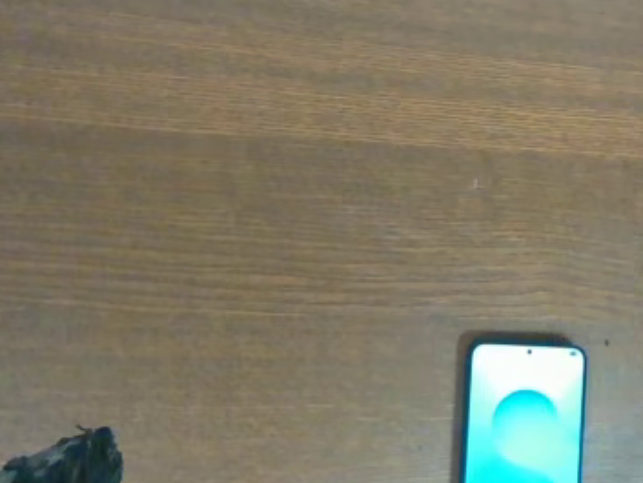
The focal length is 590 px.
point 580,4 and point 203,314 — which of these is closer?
point 203,314

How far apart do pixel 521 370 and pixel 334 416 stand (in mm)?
117

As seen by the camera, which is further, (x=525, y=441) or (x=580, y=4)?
(x=580, y=4)

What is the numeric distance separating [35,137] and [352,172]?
18.0cm

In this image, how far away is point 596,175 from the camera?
1.218 ft

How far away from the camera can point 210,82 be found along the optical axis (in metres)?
0.365

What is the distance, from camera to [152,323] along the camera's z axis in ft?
1.153

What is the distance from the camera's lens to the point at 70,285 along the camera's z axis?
35.2cm

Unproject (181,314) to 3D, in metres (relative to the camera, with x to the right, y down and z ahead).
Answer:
(-0.079, 0.042, 0.352)

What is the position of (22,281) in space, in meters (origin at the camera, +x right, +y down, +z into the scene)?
(-0.164, 0.023, 0.351)

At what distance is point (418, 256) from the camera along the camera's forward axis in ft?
1.185

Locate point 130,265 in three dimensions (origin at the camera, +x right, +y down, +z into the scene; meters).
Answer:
(-0.107, 0.014, 0.354)

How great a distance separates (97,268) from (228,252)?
0.073m

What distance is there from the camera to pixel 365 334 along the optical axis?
356 mm

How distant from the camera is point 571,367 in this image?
13.76 inches

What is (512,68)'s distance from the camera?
0.375 metres

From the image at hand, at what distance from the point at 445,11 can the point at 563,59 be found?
85 millimetres

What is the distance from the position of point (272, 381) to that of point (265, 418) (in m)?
0.021

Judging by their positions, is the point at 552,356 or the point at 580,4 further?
the point at 580,4

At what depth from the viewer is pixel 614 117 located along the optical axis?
376mm

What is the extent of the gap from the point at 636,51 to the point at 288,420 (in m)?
0.332
